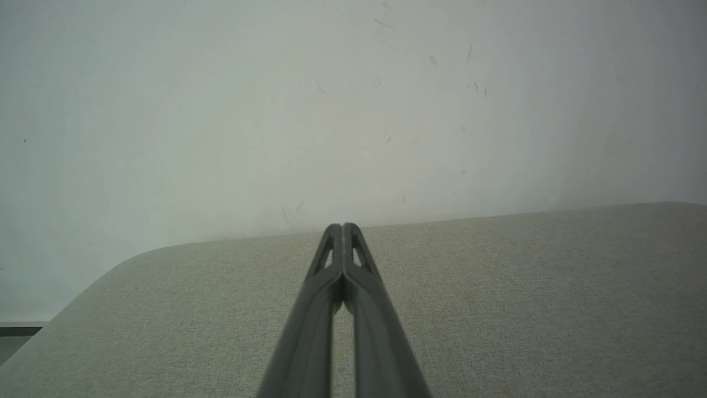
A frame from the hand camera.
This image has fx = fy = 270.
Q: Compute the depth of the spot at (272, 187) in camera coordinates.
A: 55.4 centimetres
Q: distance from camera to the spot at (289, 158)?
A: 52.6 centimetres
Q: how far away is the spot at (421, 39) from the camera in this shot
A: 44.0 centimetres
Q: How far does the spot at (576, 283) lie from the point of view of this shot?
A: 27.5 centimetres
Q: Where along the depth axis is the spot at (622, 16), counting from the camera?
A: 42.8 centimetres
Q: How far back from the lens is the spot at (432, 87)?
A: 47.3 centimetres
Q: distance from camera to the spot at (614, 57)?
A: 45.7 centimetres
